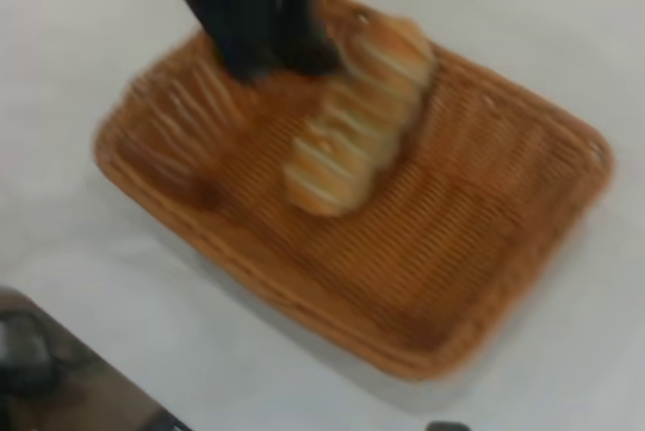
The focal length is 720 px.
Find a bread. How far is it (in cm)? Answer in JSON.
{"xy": [373, 100], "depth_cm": 48.9}
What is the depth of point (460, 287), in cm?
49.2
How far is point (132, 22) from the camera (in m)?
0.625
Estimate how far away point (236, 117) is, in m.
0.547
